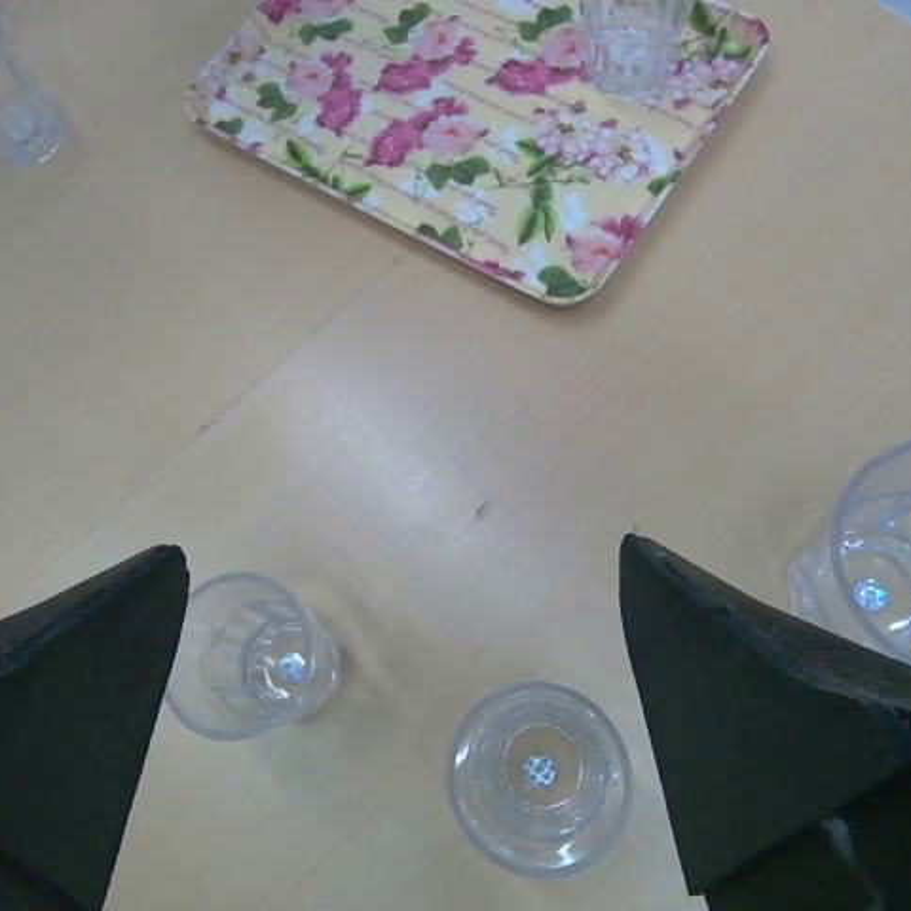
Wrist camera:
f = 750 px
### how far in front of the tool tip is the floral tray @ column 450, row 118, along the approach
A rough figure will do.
36 centimeters.

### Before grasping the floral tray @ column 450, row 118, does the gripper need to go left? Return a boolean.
False

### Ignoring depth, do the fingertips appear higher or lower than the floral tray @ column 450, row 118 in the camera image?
Lower.

